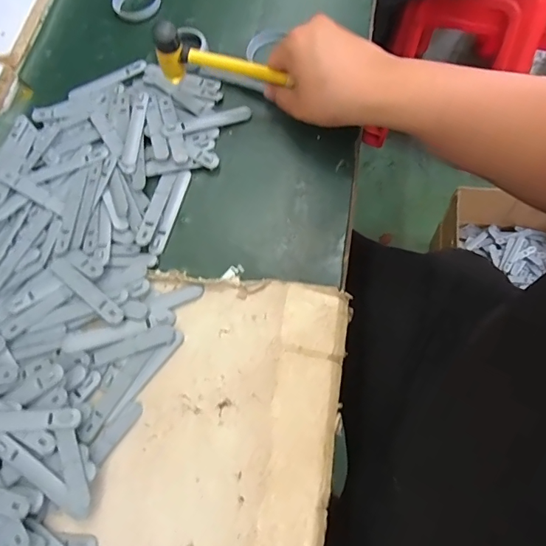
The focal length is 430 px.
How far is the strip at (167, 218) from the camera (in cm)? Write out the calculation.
Opposite edges: (187, 170), (154, 255)
Real size ≈ 8.9 cm
Size in pixels = sqrt((187 - 154)^2 + (255 - 170)^2) = 91 px
Distance from the camera = focal length * real size / size in pixels = 430 * 8.9 / 91 = 42.1 cm
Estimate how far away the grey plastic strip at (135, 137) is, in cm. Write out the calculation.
Opposite edges: (143, 92), (125, 173)
Real size ≈ 8.8 cm
Size in pixels = sqrt((143 - 125)^2 + (173 - 92)^2) = 83 px
Distance from the camera = focal length * real size / size in pixels = 430 * 8.8 / 83 = 45.6 cm
